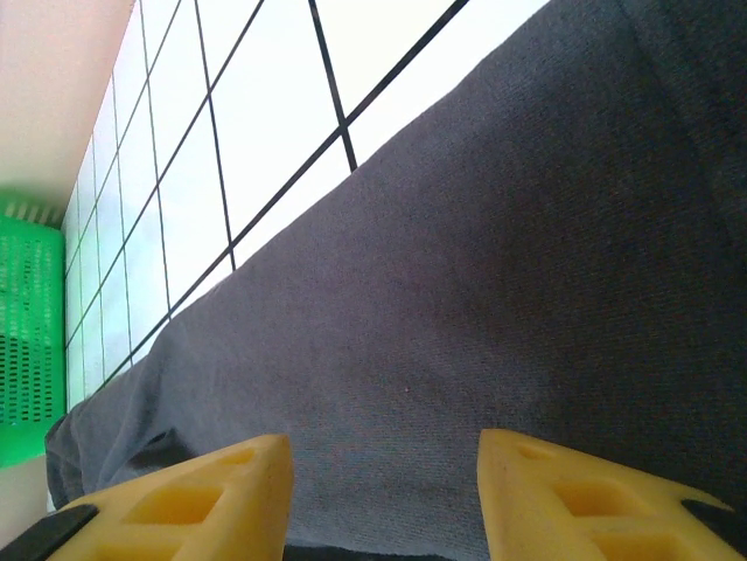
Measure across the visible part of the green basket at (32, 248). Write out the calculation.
Physical span ≈ 30.7 cm
Opposite edges: (32, 223), (32, 457)
Span in pixels = 457 − 223 = 234 px
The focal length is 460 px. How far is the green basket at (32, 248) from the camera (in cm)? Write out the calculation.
Distance from the camera = focal length × physical span / span in pixels = 460 × 30.7 / 234 = 60.4 cm
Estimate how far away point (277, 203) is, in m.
0.20
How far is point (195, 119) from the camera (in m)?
0.28
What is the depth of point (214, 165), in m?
0.26
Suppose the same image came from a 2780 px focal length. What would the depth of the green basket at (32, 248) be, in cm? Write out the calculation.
Distance from the camera = focal length × physical span / span in pixels = 2780 × 30.7 / 234 = 364.7 cm
